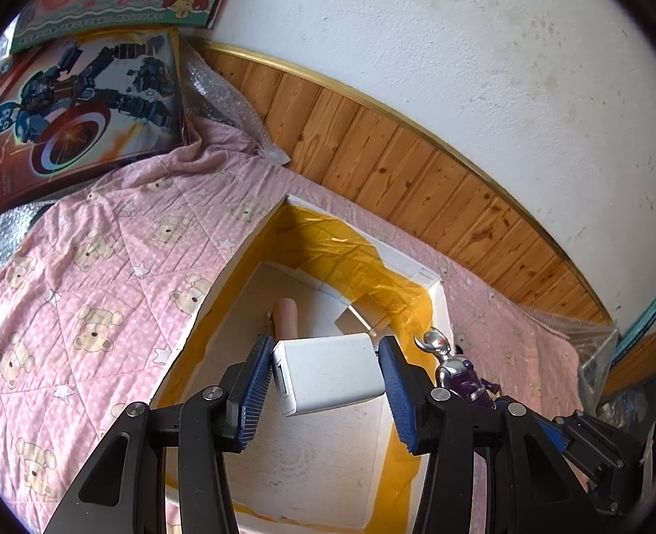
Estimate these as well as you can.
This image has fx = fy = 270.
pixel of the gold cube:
(362,316)
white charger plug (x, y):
(332,373)
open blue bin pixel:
not in this picture
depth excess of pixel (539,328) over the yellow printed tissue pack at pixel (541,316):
yellow printed tissue pack not found
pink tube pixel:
(285,316)
